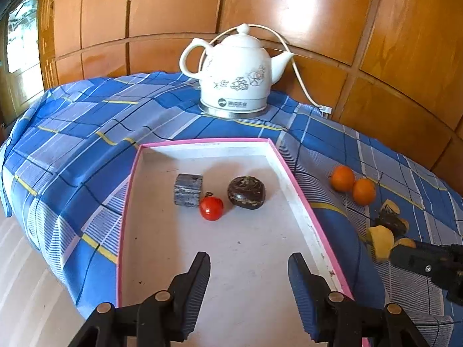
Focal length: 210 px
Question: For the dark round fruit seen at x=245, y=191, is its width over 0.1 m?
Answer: No

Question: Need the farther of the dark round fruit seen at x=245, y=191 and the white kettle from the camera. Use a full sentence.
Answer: For the dark round fruit seen at x=245, y=191 versus the white kettle, the deeper object is the white kettle.

